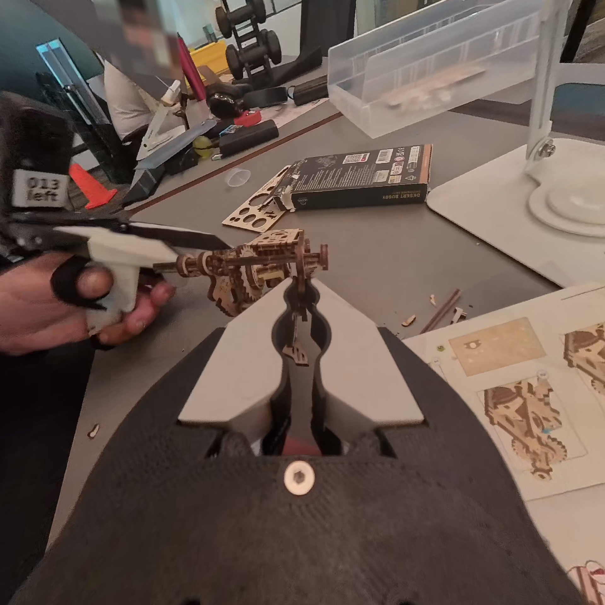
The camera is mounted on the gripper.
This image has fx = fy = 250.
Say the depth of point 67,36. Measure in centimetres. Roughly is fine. ~223 cm
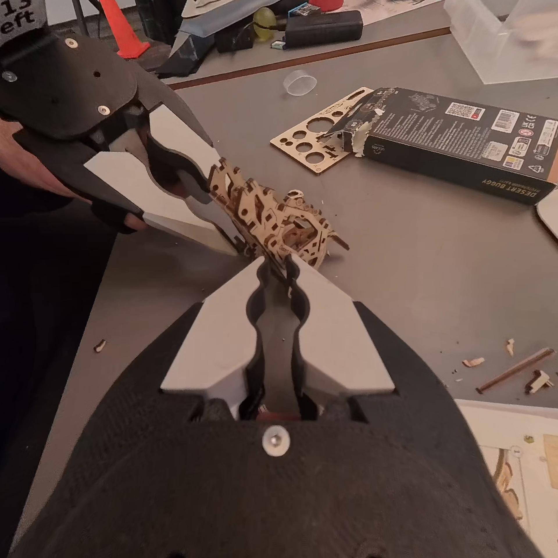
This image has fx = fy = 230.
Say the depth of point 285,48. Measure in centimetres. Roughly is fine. ~42 cm
